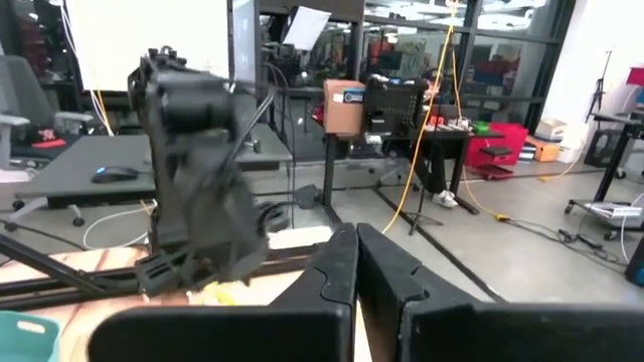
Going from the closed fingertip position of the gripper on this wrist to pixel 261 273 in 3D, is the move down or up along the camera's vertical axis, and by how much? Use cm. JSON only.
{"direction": "down", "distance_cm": 19.2}

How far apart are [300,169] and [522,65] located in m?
3.723

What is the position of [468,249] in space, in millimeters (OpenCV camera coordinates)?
(1082, 537, 2504)

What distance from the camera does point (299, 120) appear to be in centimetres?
367.1

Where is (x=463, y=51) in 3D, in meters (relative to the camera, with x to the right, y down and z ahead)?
(1.802, -1.719, 4.316)

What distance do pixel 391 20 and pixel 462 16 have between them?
117.1 cm

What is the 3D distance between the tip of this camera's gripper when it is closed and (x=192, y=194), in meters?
0.218

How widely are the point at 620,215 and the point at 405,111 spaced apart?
7.650 feet

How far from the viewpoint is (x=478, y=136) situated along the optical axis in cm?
290.0

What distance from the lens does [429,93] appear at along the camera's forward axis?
2.511 meters

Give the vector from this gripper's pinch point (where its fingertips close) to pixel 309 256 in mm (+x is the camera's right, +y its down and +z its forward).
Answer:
(-57, 170, 694)

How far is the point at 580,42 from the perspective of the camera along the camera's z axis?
14.658 feet

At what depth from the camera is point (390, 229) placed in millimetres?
2717

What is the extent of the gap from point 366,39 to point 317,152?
55.24 inches

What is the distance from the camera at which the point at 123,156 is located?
3.888ft

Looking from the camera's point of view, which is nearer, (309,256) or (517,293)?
(309,256)

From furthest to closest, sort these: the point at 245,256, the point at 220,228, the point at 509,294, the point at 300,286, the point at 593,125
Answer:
the point at 593,125, the point at 509,294, the point at 245,256, the point at 220,228, the point at 300,286

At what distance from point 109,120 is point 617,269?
4.327 m

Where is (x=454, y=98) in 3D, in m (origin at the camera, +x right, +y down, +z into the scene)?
(1.304, -0.854, 3.358)

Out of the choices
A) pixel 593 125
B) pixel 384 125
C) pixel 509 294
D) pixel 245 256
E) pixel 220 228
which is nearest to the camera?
pixel 220 228

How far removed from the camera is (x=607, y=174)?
3.275 meters

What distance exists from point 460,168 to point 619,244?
1.442m

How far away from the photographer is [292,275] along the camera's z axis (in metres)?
0.753

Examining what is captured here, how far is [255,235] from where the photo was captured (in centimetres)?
32.7

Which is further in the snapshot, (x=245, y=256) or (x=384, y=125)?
(x=384, y=125)

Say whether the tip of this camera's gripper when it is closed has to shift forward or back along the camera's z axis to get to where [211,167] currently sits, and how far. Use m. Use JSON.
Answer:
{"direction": "forward", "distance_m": 0.177}

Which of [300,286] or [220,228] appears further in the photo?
[220,228]
